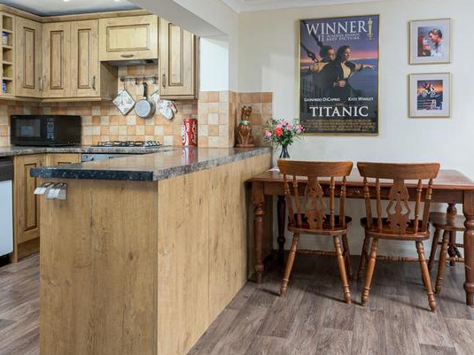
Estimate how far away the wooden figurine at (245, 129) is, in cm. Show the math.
Edges: (244, 105), (244, 147)
Real size ~ 37.7 cm
Size in the image = 147 - 105 = 42 px
Focal length ~ 480 px
Distance from the camera = focal length * real size / size in the image = 480 * 37.7 / 42 = 430.9 cm
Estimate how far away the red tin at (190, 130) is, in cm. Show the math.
Edges: (189, 117), (189, 146)
Real size ~ 27.0 cm
Size in the image = 146 - 117 = 29 px
Distance from the camera = focal length * real size / size in the image = 480 * 27.0 / 29 = 446.9 cm
